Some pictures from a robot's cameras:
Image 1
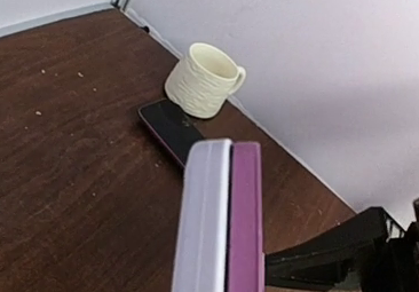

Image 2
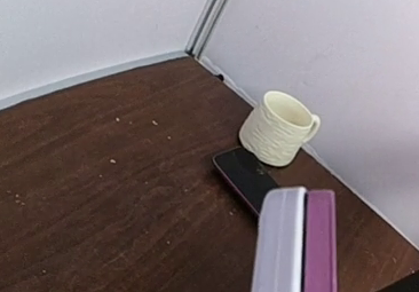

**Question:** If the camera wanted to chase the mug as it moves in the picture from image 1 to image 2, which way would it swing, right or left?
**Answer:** right

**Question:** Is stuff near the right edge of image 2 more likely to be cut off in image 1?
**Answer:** no

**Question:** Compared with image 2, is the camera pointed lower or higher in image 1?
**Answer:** lower

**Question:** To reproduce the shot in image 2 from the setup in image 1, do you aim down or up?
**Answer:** up

